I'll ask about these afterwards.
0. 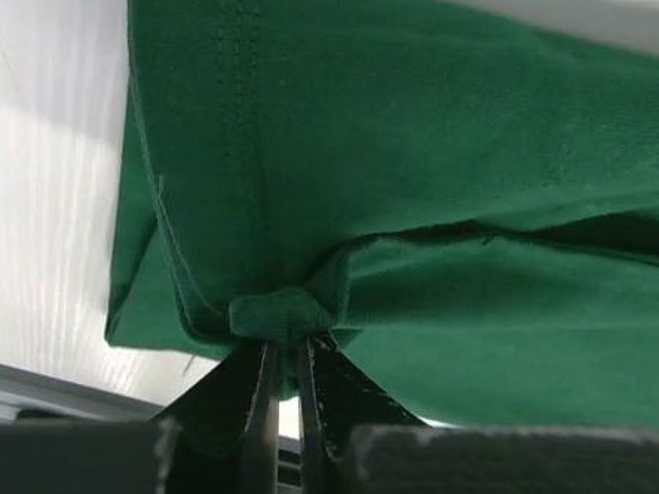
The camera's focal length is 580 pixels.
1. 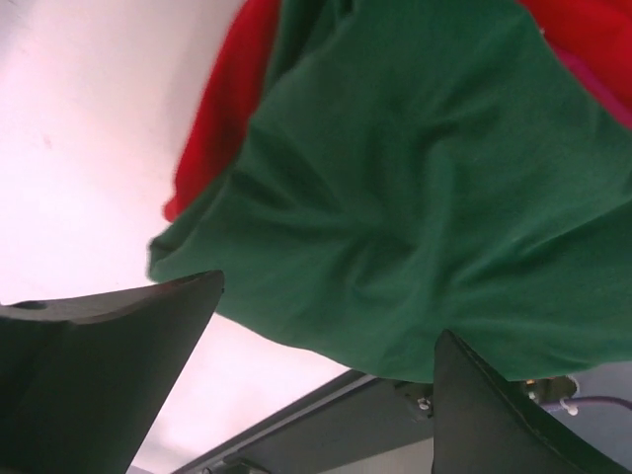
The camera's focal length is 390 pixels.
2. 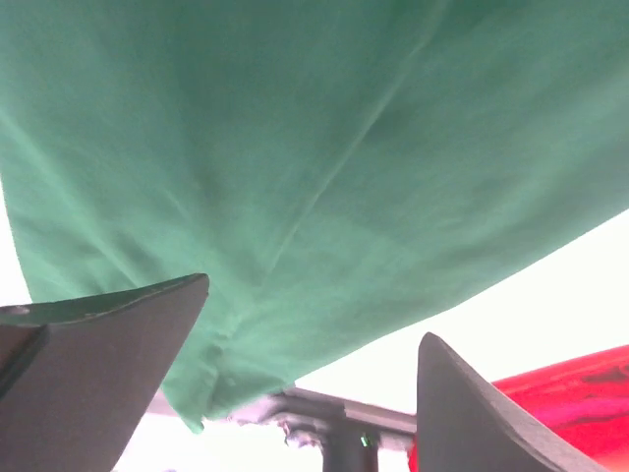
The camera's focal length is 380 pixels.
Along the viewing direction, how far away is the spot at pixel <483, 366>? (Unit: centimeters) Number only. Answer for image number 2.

32.9

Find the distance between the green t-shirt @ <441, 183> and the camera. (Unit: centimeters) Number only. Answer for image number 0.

13.8

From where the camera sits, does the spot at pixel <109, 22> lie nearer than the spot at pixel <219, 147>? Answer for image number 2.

yes

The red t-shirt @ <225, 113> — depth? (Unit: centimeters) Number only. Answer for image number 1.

18.7

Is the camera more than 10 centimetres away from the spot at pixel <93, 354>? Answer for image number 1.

no

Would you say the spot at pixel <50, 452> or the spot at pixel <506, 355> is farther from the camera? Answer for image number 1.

spot at pixel <506, 355>

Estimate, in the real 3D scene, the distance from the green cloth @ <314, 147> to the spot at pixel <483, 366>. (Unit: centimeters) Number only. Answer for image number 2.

27.6

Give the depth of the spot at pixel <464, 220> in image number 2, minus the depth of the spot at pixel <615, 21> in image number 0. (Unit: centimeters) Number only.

5.8

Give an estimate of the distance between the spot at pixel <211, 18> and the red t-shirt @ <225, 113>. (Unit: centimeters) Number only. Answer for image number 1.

4.9

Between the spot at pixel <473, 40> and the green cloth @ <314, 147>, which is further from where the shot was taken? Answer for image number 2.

green cloth @ <314, 147>

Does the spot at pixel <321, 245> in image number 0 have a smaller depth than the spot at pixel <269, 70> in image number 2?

no

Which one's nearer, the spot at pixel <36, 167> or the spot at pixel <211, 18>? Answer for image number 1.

spot at pixel <211, 18>

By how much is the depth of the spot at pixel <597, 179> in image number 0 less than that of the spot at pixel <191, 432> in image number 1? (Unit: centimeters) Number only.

45.6

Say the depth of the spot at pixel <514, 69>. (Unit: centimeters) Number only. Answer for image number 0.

12.1

